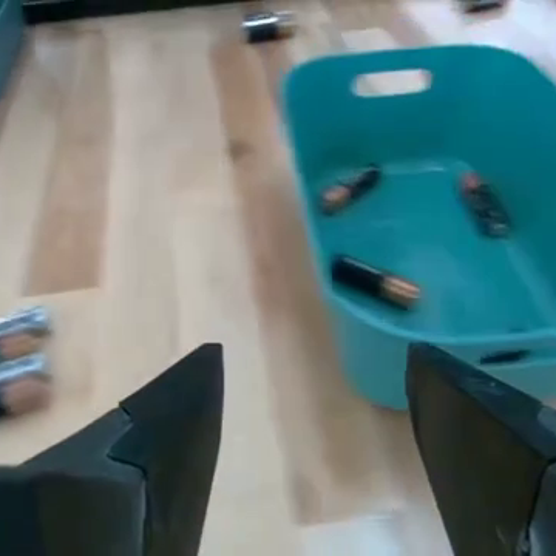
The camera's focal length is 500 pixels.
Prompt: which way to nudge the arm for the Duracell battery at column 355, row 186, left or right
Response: right

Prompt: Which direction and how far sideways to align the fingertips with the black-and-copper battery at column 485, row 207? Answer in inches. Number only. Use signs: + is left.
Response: -4.8

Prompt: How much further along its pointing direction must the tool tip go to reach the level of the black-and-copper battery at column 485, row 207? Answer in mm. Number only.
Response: 202

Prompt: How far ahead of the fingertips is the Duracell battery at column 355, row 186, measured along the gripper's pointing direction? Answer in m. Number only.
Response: 0.224

